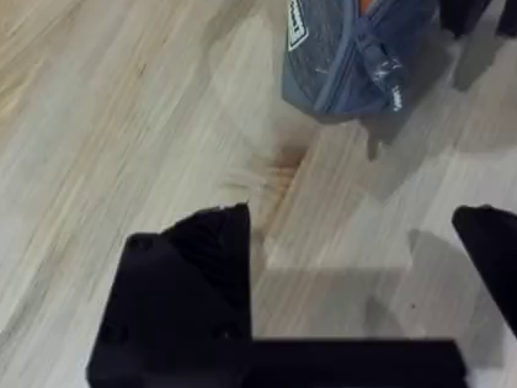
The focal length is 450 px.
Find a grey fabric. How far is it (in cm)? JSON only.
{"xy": [344, 72], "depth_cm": 26.4}
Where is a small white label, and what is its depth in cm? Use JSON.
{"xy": [297, 27], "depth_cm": 29.8}
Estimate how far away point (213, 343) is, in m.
0.12
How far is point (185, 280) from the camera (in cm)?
14.1
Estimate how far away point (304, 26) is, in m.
0.29
